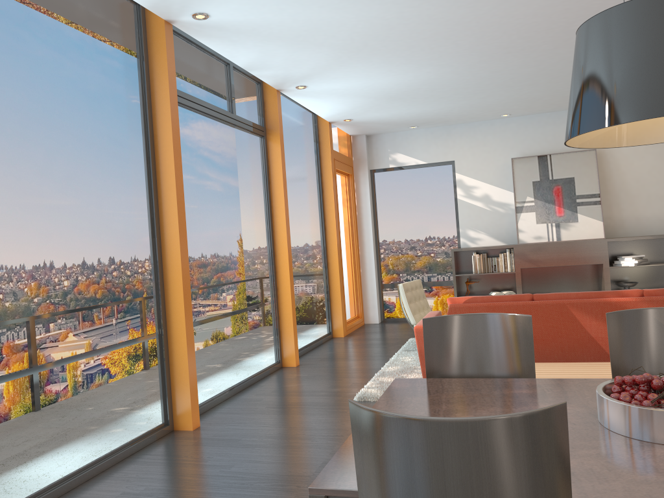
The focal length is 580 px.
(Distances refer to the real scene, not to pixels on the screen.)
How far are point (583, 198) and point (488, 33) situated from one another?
4187mm

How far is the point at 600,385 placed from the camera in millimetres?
1887

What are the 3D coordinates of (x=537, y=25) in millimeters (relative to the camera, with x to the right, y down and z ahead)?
(1820, -1930, 5083)

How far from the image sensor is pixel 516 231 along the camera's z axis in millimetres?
9007

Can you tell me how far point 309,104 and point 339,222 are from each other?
196 centimetres

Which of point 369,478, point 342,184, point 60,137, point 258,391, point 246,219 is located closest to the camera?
point 369,478

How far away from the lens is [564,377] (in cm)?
378

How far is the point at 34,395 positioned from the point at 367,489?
103 inches

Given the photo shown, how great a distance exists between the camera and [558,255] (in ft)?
26.9

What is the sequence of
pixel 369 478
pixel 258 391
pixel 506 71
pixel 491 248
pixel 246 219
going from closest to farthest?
1. pixel 369 478
2. pixel 258 391
3. pixel 246 219
4. pixel 506 71
5. pixel 491 248

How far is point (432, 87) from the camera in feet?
22.6

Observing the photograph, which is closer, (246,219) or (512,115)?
(246,219)

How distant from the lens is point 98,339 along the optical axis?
3.75 metres

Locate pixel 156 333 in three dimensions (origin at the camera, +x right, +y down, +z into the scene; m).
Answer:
(-1.33, 0.68, 4.35)

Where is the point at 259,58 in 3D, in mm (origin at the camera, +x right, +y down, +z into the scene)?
(-687, -1752, 5417)

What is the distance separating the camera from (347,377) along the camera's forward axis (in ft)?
19.0

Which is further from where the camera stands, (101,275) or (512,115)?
(512,115)

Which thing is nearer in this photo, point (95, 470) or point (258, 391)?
point (95, 470)

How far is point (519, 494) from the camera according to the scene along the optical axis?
115 centimetres

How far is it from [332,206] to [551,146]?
3532mm

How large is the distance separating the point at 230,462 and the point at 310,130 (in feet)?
17.8

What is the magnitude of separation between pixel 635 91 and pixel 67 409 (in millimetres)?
3368

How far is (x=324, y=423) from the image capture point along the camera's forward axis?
4341 millimetres
